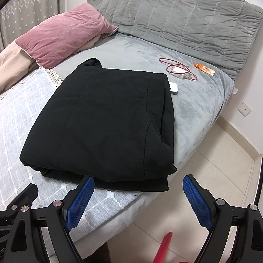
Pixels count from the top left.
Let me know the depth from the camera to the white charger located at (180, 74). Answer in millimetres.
537 millimetres
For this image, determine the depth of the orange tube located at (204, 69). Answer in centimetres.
59.3 centimetres
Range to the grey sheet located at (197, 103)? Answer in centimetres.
44.1 centimetres
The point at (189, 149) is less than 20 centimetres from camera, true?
no
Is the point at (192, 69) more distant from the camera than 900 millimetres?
no
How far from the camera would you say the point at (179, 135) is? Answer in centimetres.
35.0 centimetres
